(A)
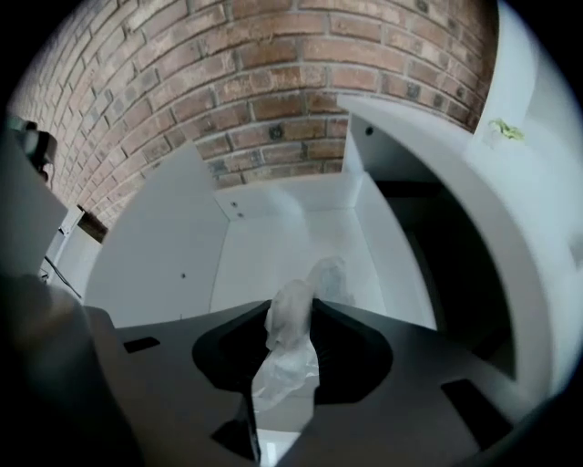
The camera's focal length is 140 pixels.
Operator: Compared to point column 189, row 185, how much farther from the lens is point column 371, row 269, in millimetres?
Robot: approx. 32 millimetres
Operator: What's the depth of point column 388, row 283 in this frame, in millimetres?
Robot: approx. 172 millimetres
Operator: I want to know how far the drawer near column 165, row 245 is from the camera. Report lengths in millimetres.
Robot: approx. 136 millimetres
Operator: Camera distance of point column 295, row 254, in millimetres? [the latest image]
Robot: approx. 246 millimetres
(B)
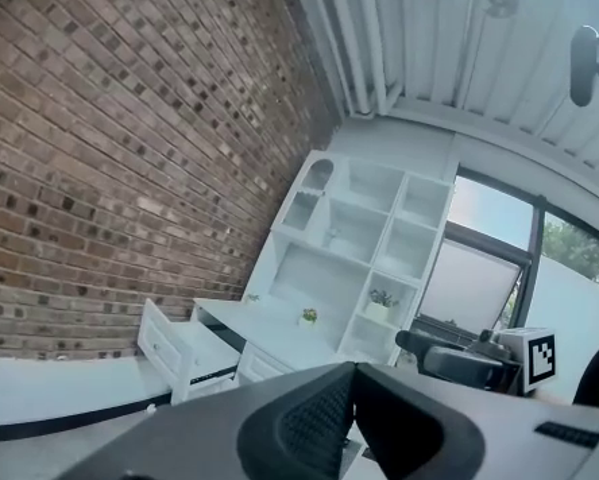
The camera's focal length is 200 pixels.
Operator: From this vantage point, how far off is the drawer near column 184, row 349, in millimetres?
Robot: approx. 610 millimetres
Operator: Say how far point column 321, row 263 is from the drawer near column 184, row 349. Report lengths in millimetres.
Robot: approx. 1012 millimetres
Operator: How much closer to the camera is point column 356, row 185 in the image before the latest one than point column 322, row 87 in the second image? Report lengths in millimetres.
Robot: 1218 millimetres
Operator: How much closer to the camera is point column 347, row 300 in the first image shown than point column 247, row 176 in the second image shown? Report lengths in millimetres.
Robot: 1053 millimetres
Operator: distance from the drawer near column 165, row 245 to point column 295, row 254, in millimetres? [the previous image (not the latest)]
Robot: approx. 199 millimetres
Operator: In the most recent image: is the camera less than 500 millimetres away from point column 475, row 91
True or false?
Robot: false
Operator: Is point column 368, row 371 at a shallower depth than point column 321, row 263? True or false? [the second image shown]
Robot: true
